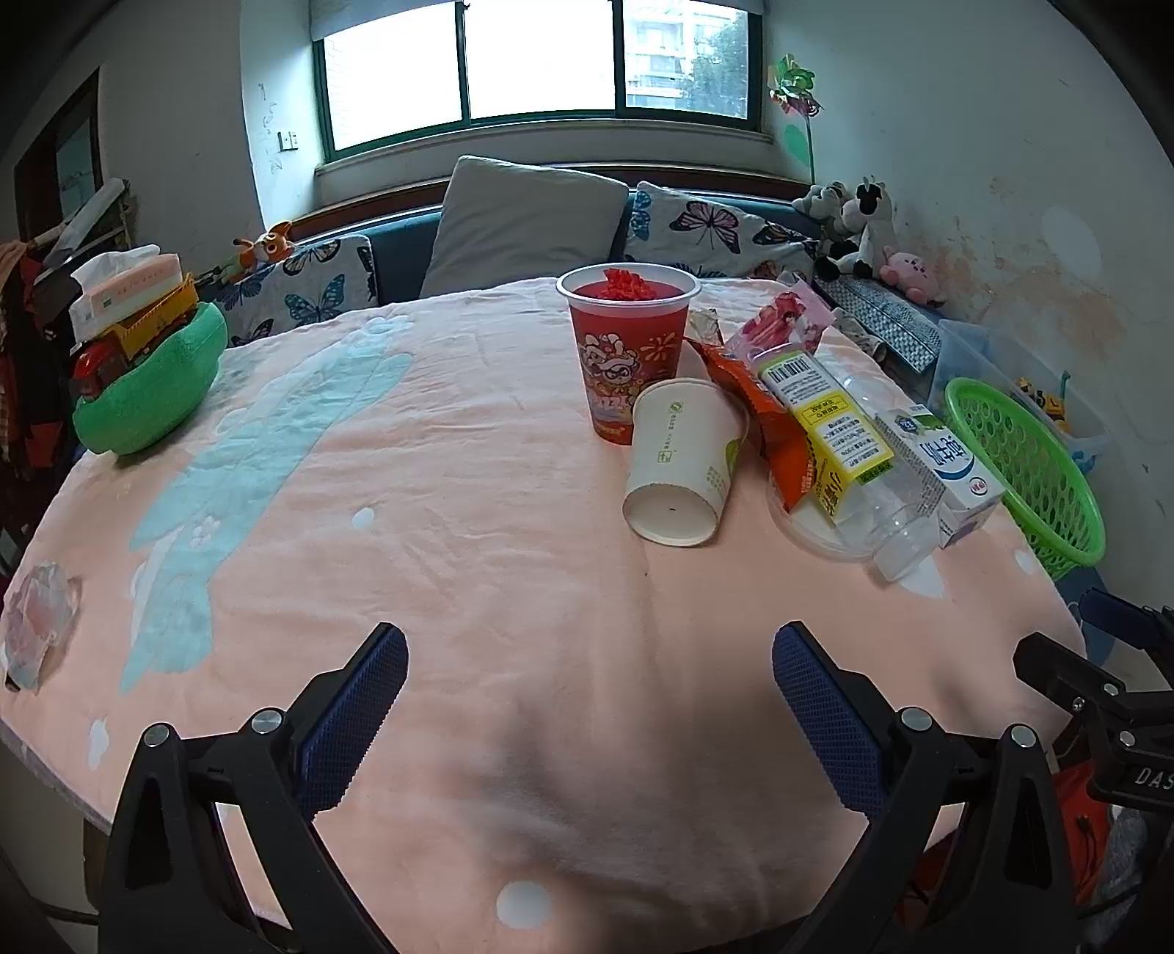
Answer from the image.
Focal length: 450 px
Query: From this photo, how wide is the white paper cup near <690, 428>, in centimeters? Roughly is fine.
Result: Approx. 6cm
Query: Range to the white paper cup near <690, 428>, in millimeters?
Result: Approx. 240mm
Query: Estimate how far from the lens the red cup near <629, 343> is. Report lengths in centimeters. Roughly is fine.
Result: Approx. 26cm
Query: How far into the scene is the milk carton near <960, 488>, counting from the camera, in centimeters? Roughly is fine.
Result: Approx. 22cm
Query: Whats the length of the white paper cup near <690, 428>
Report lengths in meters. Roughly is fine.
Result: Approx. 0.10m
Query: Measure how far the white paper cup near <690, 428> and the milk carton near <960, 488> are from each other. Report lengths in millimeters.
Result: Approx. 195mm
